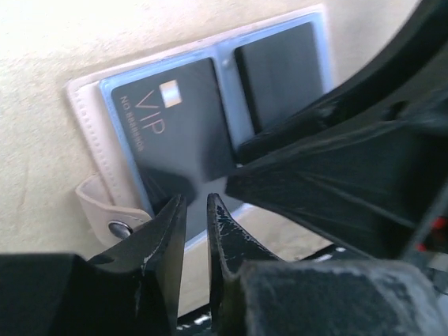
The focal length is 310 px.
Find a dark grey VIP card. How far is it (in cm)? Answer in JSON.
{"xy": [170, 110], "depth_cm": 14.6}
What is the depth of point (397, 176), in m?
0.117
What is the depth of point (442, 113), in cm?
9.6
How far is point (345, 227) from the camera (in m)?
0.133
